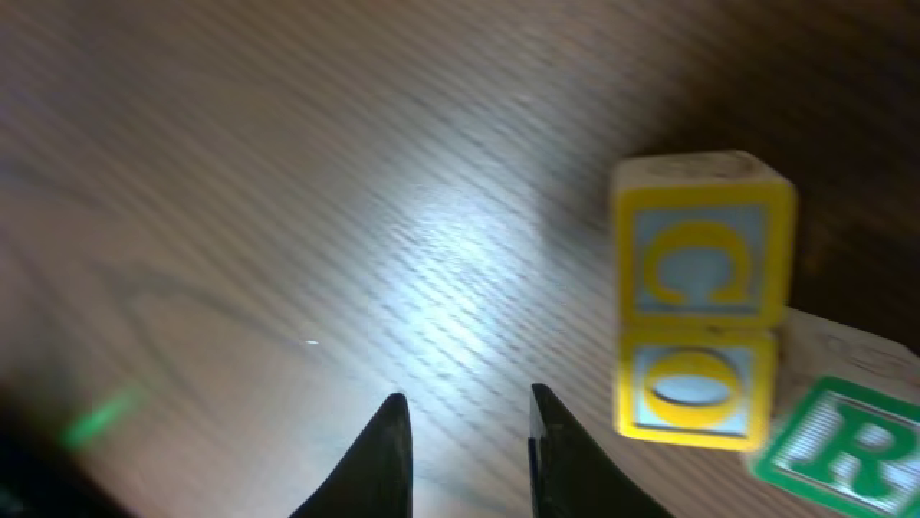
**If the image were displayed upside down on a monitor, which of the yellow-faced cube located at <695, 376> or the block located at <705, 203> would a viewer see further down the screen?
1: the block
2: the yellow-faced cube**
1

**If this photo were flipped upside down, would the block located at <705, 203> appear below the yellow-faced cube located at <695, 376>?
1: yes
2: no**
1

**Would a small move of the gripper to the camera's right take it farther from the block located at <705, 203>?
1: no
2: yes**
1

